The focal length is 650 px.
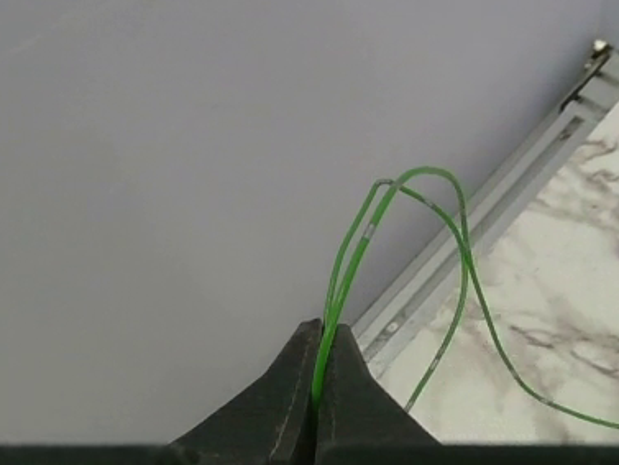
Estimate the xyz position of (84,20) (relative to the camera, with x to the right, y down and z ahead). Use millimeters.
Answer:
(-70, -66, 209)

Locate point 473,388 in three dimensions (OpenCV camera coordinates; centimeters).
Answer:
(10.8, 10.2, 41.2)

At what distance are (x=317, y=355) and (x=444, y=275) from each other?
1.173 feet

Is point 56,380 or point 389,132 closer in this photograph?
point 56,380

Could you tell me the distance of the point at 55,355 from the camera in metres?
0.280

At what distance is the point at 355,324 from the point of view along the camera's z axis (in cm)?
47.4

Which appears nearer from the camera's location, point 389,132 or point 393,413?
point 393,413

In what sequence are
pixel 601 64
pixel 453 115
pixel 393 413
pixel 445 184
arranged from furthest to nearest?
pixel 601 64 → pixel 445 184 → pixel 453 115 → pixel 393 413

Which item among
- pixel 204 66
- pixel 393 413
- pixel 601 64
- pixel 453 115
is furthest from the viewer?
pixel 601 64

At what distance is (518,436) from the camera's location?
39.0cm

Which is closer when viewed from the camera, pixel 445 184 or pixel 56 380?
pixel 56 380

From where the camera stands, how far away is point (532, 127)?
0.524m

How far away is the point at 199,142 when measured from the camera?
0.272 meters

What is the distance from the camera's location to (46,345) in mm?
274

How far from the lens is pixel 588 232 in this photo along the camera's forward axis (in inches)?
17.42

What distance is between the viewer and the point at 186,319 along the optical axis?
333 mm

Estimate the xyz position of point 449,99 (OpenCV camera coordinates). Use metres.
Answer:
(0.088, -0.084, 0.405)

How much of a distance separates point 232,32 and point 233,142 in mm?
51

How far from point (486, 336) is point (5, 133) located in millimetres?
321

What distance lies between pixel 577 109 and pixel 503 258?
157 mm

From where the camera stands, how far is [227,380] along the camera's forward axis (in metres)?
0.396

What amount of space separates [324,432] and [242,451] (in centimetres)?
1.2

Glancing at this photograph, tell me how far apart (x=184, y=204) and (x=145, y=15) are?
0.291ft
